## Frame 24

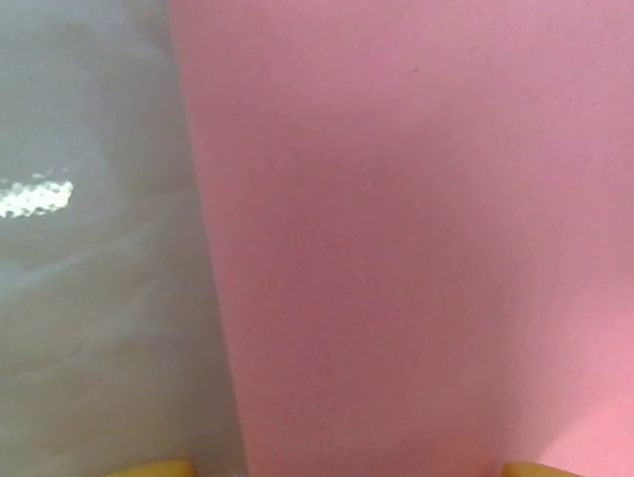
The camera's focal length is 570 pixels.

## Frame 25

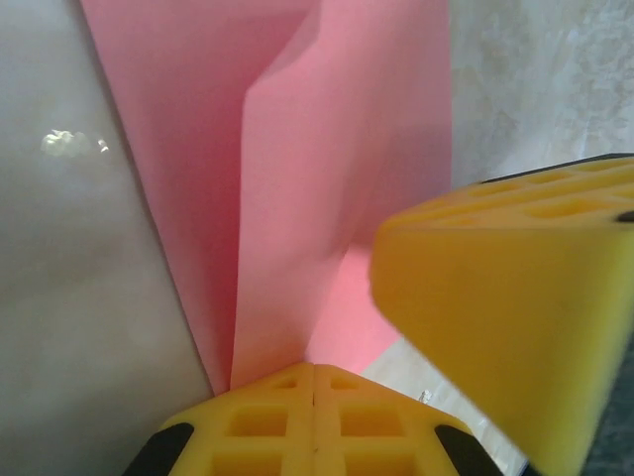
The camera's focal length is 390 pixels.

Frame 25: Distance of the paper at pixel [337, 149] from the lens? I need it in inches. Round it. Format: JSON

{"value_in": 3}

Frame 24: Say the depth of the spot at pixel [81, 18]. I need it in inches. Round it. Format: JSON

{"value_in": 3}

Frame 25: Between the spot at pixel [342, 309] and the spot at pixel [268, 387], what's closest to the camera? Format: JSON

{"value": "spot at pixel [268, 387]"}

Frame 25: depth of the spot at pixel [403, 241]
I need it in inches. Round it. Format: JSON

{"value_in": 3}

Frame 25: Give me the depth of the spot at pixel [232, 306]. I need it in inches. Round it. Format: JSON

{"value_in": 3}

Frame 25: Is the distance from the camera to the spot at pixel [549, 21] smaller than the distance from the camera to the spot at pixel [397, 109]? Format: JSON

{"value": false}

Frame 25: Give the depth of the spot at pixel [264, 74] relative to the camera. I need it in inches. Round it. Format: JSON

{"value_in": 3}

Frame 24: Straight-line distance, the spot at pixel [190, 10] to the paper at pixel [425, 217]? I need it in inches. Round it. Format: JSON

{"value_in": 2}

